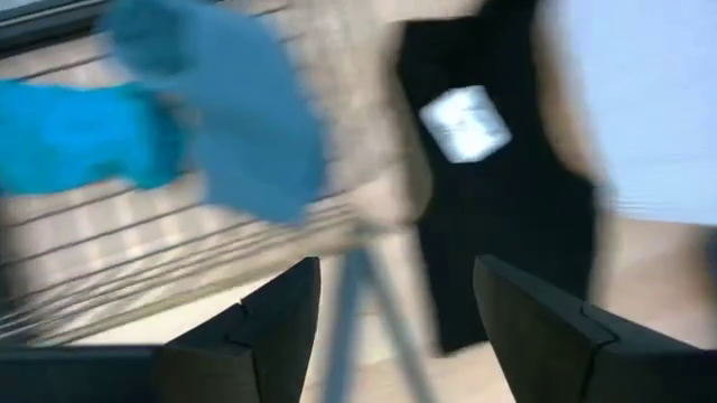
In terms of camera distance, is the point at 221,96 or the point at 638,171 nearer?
the point at 221,96

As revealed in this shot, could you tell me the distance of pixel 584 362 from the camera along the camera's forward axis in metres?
0.060

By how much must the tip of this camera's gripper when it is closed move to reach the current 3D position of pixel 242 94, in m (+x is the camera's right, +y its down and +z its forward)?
(-0.083, -0.087, 0.111)

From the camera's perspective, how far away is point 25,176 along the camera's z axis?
9.43 inches

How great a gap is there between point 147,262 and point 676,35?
45.4 cm

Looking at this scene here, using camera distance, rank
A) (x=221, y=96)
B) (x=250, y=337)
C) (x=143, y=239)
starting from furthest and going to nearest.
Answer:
1. (x=143, y=239)
2. (x=221, y=96)
3. (x=250, y=337)

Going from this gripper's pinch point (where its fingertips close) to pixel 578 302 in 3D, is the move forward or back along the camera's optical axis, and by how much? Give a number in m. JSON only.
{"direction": "back", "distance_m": 0.036}

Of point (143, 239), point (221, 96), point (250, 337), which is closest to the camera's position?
point (250, 337)

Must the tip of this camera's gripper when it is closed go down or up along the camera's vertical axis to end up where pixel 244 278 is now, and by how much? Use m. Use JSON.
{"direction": "down", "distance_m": 0.035}

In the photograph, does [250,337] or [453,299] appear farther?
[453,299]

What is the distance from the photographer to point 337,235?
26.8cm

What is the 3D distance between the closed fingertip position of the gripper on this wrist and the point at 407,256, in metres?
0.169

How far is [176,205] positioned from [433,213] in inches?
7.57

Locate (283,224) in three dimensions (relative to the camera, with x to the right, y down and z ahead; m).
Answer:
(-0.057, 0.014, 0.268)

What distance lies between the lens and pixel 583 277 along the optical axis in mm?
281

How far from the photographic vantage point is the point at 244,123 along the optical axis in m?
0.225

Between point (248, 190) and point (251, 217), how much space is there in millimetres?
31

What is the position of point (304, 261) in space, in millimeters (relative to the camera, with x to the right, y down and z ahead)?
(-16, 16, 101)

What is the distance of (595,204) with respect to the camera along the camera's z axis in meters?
0.284

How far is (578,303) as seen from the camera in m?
0.073

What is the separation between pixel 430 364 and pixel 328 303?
0.092 meters

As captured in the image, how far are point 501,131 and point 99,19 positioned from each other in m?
0.312

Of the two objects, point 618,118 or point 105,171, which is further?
point 618,118

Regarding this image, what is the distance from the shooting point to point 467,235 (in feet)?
0.911

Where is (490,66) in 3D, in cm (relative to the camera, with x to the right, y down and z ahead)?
(9.9, -10.7, 27.7)

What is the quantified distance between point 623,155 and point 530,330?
284 mm

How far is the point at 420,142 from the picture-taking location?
0.281 meters
